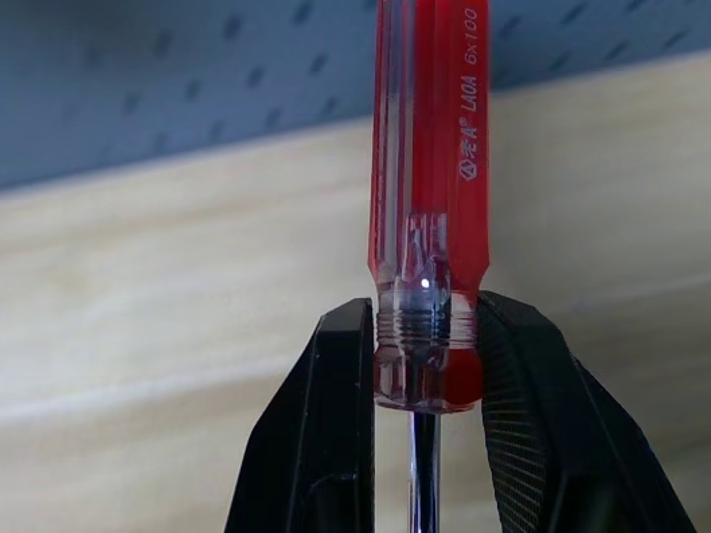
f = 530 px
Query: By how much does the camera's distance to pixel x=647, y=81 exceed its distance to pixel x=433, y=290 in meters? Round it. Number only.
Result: 0.13
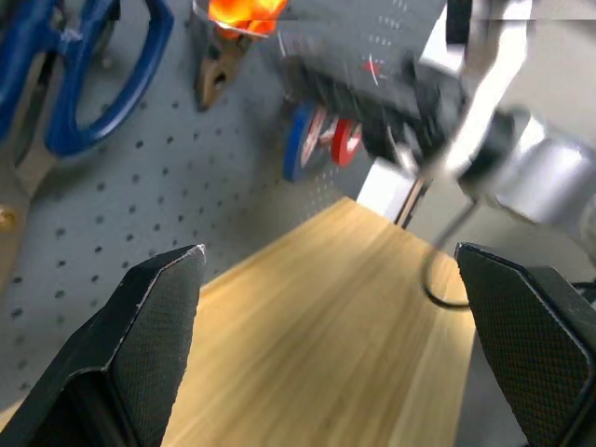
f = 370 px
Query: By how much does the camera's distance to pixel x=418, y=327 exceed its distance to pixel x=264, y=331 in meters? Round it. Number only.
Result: 0.08
